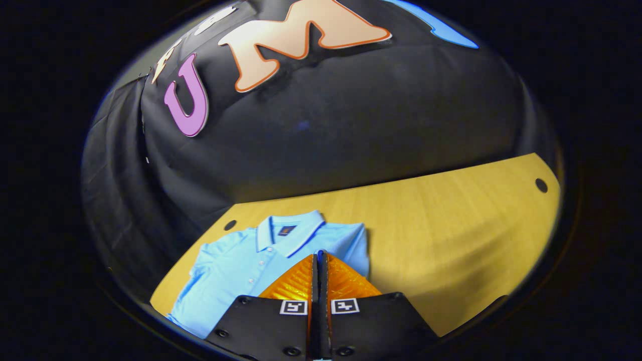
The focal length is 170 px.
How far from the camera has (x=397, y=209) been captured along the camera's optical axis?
9.38 inches

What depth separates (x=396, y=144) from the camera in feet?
0.910

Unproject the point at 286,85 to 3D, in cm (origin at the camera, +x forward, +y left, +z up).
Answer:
(25.9, 7.0, 22.5)

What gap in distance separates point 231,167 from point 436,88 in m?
0.556

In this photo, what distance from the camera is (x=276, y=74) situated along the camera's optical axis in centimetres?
24.5

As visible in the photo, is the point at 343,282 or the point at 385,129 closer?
the point at 343,282

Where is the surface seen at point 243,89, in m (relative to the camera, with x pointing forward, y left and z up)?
(0.268, 0.177, 0.243)

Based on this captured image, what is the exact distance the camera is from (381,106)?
24.4cm

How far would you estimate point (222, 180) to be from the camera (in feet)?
1.539

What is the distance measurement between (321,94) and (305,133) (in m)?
0.097

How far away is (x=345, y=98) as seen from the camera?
0.252 meters

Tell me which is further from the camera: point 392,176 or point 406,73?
point 392,176

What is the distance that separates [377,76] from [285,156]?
0.275 metres

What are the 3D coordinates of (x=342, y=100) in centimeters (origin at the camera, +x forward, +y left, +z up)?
(25.6, -3.9, 17.6)

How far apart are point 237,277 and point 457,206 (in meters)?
0.402

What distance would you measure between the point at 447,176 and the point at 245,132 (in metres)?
0.464

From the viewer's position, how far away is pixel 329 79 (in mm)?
237

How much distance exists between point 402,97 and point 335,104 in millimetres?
127

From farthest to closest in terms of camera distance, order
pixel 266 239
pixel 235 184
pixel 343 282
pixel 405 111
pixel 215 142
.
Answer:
pixel 235 184 > pixel 215 142 > pixel 266 239 > pixel 405 111 > pixel 343 282

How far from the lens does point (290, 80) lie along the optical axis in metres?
0.251

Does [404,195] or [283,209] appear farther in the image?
[283,209]

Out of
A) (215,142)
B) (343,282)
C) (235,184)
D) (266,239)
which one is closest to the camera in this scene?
(343,282)

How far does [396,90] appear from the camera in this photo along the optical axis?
217 mm
